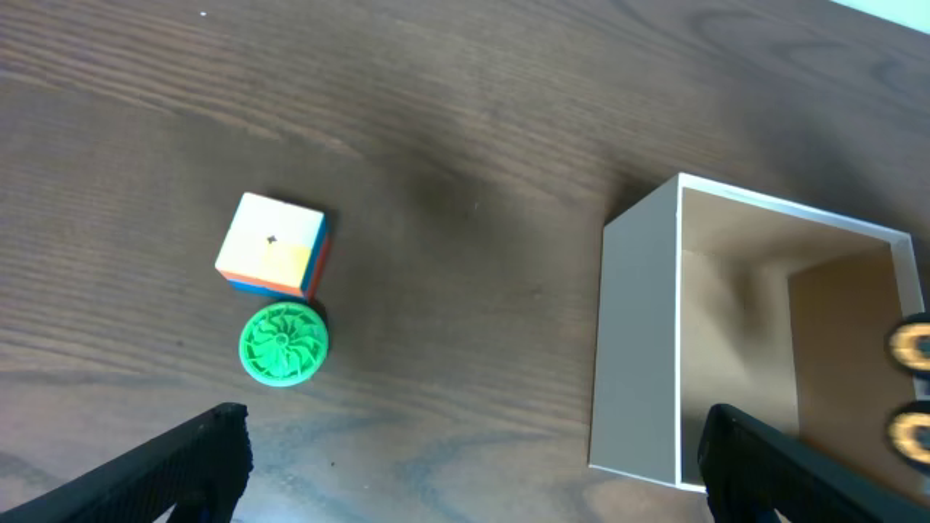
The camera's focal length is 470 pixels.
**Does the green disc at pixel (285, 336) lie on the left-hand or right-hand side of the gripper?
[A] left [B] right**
A

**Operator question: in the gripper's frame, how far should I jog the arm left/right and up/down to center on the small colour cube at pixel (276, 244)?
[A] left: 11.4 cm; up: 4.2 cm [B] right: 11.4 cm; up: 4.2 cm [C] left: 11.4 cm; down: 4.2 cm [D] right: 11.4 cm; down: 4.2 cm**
C

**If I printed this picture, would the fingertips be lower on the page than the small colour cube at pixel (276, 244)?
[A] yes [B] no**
A

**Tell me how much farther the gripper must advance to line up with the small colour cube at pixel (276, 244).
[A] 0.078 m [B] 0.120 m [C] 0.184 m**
C

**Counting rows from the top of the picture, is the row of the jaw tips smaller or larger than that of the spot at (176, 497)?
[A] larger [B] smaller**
B

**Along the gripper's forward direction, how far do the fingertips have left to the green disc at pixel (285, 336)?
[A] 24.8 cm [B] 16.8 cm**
B

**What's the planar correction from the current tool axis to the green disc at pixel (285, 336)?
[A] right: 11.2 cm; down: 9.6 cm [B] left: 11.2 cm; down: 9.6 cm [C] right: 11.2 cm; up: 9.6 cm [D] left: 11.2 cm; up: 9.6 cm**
B

